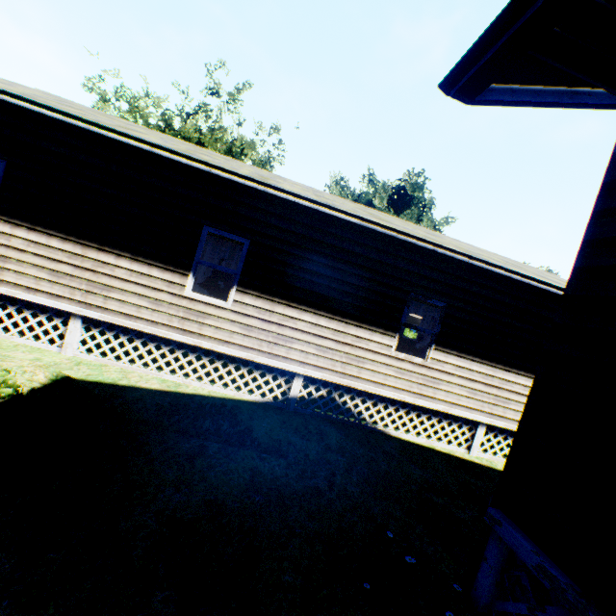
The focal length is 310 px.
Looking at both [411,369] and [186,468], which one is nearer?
[186,468]

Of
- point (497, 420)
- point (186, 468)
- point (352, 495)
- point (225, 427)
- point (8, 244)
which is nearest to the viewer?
point (186, 468)

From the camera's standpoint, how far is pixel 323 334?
729cm

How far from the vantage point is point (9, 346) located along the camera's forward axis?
620 cm

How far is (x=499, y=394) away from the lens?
800cm

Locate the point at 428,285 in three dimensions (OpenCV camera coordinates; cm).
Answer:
(295, -55, 751)

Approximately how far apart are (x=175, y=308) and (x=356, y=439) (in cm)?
497

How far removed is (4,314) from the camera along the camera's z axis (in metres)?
6.48

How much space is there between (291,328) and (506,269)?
15.5 ft

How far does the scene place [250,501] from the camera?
287cm

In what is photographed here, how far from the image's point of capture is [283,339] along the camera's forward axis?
7.18 metres

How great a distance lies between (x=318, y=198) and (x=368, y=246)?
166cm

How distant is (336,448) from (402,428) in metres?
2.49

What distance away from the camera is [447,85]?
2.77m

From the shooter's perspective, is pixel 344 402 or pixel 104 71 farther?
pixel 104 71

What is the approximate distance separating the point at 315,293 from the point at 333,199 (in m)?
3.17

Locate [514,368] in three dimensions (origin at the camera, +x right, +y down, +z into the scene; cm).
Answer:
(536, 156, 799)

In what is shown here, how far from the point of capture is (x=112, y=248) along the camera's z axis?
655cm

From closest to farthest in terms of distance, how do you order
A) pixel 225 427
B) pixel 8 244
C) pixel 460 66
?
pixel 460 66 → pixel 225 427 → pixel 8 244

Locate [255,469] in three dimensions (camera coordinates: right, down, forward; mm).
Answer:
(-575, 1768, 3377)

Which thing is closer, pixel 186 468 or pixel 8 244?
pixel 186 468

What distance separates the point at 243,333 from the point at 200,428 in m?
2.32

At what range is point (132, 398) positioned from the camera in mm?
5641
